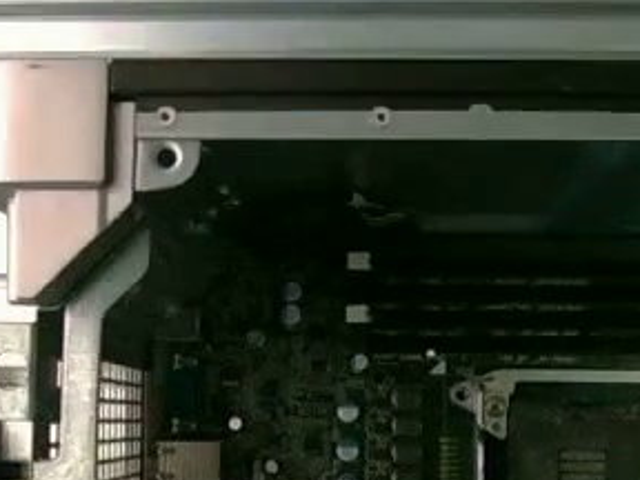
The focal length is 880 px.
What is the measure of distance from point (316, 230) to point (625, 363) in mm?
132

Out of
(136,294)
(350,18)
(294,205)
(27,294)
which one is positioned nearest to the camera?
(27,294)

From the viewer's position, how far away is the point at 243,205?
31.4 centimetres

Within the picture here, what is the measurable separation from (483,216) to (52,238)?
178mm

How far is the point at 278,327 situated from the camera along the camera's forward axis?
35.1cm

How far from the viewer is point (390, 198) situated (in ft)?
1.003

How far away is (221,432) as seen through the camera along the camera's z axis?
342 mm

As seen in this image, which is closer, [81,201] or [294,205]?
[81,201]

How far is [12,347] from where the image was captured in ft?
0.713

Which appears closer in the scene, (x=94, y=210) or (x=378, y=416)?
(x=94, y=210)

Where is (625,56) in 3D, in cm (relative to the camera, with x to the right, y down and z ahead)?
(13.1, -7.8, 38.5)

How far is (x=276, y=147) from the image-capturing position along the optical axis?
0.710 ft

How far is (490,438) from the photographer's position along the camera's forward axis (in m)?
0.334

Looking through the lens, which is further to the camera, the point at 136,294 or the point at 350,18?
the point at 350,18

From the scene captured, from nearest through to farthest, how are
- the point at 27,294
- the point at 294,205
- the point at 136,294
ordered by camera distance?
1. the point at 27,294
2. the point at 136,294
3. the point at 294,205

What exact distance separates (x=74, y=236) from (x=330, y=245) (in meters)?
0.155

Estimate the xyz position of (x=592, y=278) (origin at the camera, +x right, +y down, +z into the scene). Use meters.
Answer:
(0.107, 0.015, 0.344)

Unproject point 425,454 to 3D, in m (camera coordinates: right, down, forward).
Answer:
(0.041, 0.084, 0.336)

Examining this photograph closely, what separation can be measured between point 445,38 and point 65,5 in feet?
0.542

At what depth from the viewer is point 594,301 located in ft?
1.123

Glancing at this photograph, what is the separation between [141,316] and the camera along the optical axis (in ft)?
0.902

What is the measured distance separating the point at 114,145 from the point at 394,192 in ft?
0.347

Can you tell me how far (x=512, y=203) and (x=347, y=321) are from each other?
0.074 meters
